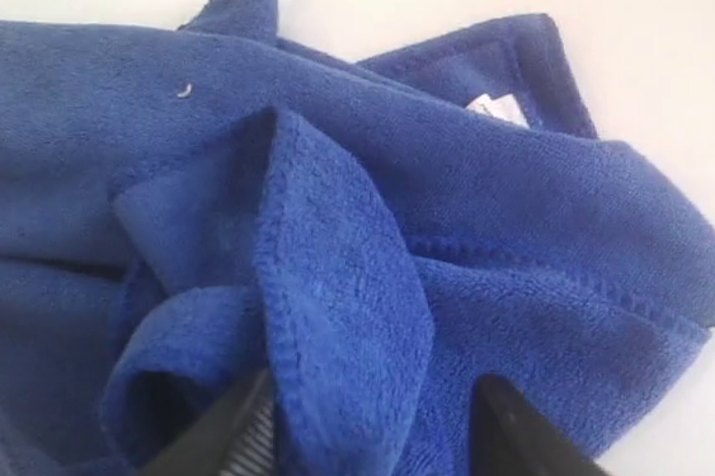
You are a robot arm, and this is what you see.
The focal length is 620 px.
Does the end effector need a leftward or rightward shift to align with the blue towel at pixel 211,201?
Left
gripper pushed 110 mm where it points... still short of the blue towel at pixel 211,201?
No
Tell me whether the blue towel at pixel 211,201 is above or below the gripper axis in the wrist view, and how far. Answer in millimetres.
Up by 21 mm
